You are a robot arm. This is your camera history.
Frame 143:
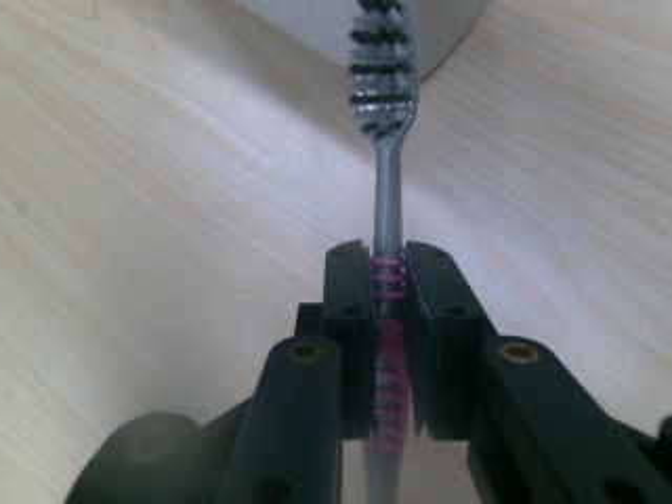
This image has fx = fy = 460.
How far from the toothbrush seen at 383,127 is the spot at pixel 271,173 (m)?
0.094
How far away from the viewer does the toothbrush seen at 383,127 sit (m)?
0.096
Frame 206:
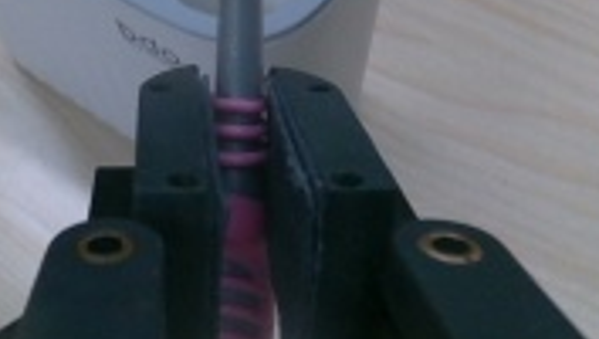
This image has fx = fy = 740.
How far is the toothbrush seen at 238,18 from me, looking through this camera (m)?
0.097
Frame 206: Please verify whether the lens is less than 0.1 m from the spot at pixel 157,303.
yep
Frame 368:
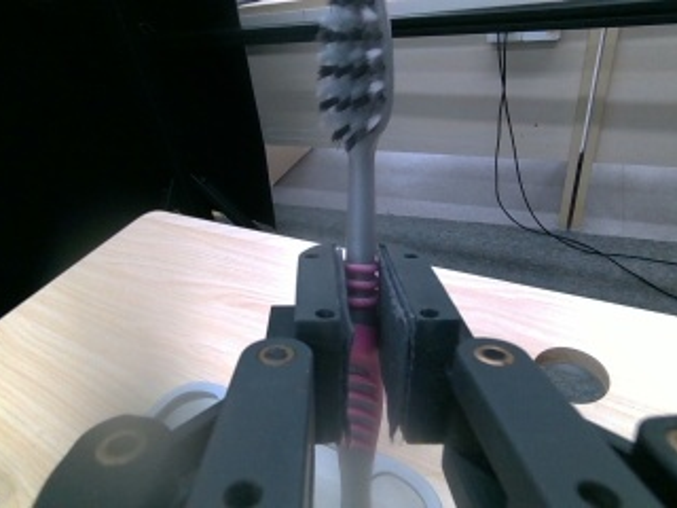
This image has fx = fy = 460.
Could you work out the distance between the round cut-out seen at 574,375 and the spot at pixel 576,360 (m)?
0.012
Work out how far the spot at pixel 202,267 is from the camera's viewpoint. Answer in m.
0.517
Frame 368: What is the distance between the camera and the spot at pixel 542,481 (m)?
0.049
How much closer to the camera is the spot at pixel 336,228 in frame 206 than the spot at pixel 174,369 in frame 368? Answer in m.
0.322
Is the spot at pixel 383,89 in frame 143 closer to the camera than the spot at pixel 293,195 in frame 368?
yep
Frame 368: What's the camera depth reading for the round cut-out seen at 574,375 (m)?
0.361
